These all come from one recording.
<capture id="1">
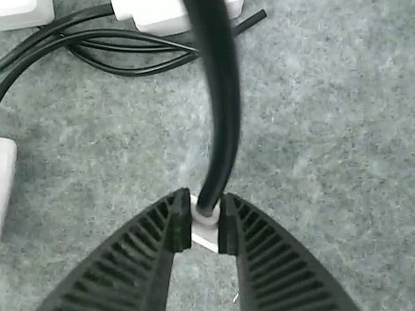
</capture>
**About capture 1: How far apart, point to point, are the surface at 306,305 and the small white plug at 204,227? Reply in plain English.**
The distance of the surface at 306,305 from the small white plug at 204,227 is about 2.2 in.

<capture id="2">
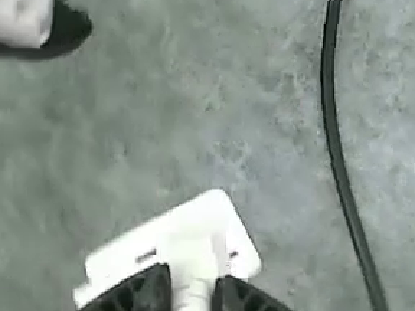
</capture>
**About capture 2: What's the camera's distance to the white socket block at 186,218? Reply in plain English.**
In camera coordinates, the white socket block at 186,218 has a depth of 7.9 in.

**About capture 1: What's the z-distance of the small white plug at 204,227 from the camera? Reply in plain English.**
In camera coordinates, the small white plug at 204,227 has a depth of 5.3 in.

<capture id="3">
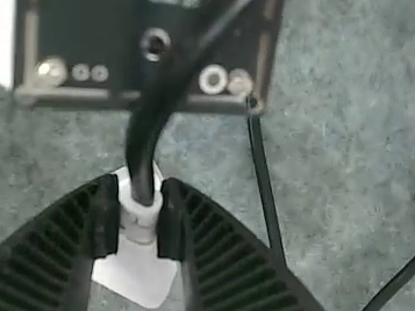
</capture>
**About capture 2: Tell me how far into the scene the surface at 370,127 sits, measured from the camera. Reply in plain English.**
Looking through the camera, the surface at 370,127 is about 9.2 in away.

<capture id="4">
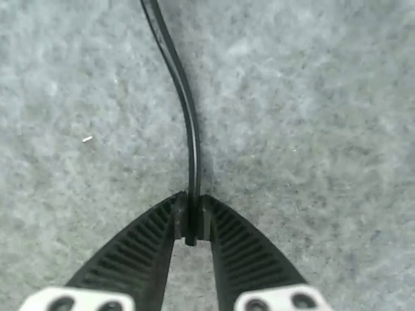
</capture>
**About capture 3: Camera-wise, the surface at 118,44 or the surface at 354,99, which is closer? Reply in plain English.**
Out of the surface at 118,44 and the surface at 354,99, closest to the camera is the surface at 118,44.

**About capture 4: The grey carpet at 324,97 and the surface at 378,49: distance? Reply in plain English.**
The distance from the grey carpet at 324,97 to the surface at 378,49 is 1.0 in.

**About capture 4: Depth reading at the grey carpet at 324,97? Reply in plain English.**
Relative to the camera, the grey carpet at 324,97 sits at a depth of 4.4 in.

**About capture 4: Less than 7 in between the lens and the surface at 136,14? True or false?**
true

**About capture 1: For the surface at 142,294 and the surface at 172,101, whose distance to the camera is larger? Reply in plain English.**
Of the surface at 142,294 and the surface at 172,101, the one farther from the camera is the surface at 172,101.

